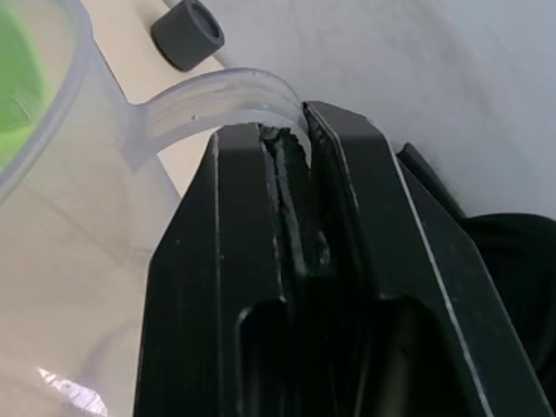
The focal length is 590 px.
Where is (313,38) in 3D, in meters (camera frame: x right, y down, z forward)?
(0.039, -0.193, 0.653)

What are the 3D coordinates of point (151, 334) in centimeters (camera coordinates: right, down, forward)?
(-1.3, 1.3, 6.2)

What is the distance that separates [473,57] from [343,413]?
0.677m

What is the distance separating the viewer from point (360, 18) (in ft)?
2.103

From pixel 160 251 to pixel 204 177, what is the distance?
0.011 m

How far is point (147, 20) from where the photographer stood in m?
0.658

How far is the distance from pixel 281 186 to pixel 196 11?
60.7cm

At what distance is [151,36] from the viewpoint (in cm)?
64.6

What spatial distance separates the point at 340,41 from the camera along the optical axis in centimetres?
65.7

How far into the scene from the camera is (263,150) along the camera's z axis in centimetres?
7.4

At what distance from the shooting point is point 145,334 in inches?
2.45

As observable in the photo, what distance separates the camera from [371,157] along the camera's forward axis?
71mm

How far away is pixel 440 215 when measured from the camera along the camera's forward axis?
2.70 inches

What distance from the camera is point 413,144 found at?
75.5cm

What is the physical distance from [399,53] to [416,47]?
19mm

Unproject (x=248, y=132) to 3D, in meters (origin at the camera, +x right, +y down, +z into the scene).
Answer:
(-0.004, -0.010, 0.077)
